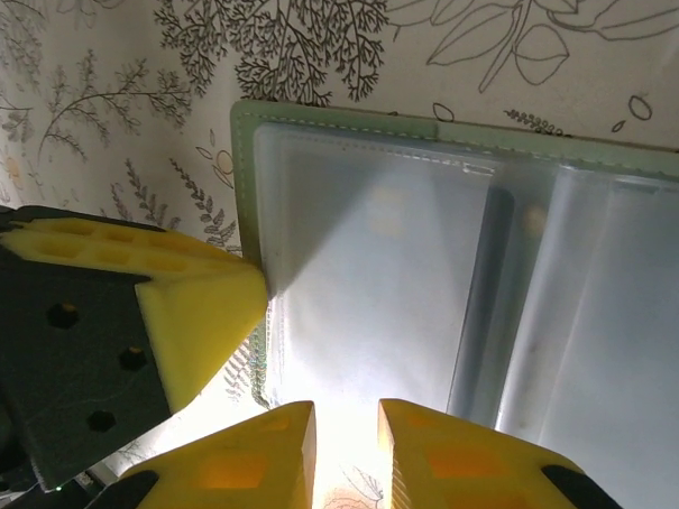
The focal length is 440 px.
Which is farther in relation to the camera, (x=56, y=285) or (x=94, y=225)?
(x=94, y=225)

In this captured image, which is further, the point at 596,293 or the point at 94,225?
the point at 94,225

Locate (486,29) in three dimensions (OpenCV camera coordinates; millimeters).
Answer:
(28, -42, 81)

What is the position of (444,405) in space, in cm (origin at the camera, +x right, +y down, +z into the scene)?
(2.6, 3.8, 10.9)

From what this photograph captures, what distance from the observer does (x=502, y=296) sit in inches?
3.61

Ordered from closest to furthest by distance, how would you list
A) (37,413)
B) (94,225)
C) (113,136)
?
1. (37,413)
2. (94,225)
3. (113,136)

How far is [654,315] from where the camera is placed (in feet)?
0.25

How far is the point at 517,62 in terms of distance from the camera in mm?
80

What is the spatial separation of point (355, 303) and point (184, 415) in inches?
5.50

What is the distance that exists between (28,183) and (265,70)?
187 millimetres

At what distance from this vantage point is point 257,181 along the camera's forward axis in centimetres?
12.4

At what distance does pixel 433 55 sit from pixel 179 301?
7.7 centimetres

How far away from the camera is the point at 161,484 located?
0.198ft

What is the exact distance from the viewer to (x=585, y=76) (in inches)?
2.94

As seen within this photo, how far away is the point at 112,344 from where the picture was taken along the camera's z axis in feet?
0.32

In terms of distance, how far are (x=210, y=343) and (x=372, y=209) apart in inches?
2.09

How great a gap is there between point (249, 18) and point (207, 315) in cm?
7.7

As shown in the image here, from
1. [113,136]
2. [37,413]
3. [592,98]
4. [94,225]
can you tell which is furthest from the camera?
[113,136]

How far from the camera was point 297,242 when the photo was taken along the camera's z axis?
0.12m

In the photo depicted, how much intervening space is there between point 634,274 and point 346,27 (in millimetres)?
77

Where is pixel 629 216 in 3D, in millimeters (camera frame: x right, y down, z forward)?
(50, -7, 75)

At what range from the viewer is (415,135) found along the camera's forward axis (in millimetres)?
94

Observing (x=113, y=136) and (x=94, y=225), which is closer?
(x=94, y=225)
